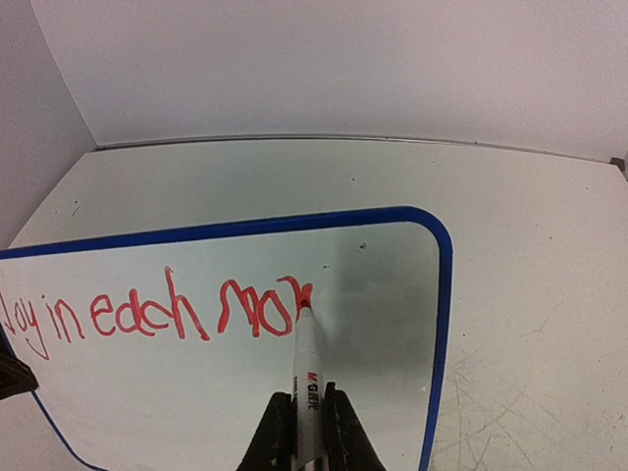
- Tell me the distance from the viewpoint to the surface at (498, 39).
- about 0.369 meters
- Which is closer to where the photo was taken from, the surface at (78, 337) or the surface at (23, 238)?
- the surface at (78, 337)
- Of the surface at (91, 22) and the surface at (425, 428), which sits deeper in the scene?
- the surface at (91, 22)
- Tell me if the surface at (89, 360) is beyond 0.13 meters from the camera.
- yes
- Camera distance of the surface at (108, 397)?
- about 0.180 meters
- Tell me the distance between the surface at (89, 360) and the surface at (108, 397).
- about 0.031 meters
